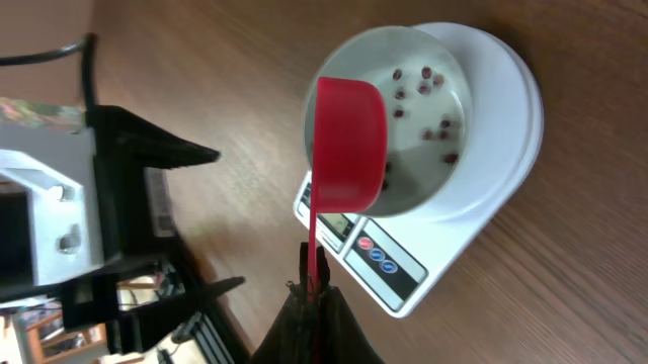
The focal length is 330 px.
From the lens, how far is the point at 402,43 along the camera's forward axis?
0.210m

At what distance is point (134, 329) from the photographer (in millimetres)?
171

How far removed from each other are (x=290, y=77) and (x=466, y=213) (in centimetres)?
24.4

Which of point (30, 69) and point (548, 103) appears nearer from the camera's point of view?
point (548, 103)

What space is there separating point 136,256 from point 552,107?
0.260 metres

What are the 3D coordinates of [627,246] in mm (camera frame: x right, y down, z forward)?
(188, 40, 200)

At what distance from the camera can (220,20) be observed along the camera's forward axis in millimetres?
451

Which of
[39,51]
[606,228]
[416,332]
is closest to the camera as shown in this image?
[606,228]

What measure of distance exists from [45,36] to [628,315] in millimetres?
1055

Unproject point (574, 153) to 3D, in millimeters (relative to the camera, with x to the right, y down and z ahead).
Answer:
(167, -19, 215)

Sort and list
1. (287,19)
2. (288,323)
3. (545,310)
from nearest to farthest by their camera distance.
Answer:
(288,323)
(545,310)
(287,19)

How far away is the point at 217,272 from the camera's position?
0.470 meters

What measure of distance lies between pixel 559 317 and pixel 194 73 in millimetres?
513

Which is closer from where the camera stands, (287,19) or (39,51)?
(287,19)

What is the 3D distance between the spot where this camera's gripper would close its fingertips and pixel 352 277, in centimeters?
24.1

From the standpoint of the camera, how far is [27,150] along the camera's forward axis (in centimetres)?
11.6

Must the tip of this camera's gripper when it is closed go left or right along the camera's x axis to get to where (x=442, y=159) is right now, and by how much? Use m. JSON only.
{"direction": "right", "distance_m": 0.084}

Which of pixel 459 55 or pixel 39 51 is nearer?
pixel 459 55

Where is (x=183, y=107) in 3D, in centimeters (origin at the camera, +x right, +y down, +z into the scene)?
(-21.6, -11.6, 51.5)

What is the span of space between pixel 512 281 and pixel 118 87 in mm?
755

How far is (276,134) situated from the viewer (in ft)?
1.269

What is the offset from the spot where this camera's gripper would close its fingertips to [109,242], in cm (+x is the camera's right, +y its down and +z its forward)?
(-7.7, -1.3, 2.4)

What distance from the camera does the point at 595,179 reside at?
208mm

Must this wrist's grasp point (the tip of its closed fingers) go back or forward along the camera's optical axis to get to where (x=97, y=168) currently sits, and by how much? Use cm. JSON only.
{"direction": "forward", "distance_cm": 2.8}

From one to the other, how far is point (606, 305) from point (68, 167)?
0.300 metres

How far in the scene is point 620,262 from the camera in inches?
7.97

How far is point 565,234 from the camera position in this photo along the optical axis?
0.219 m
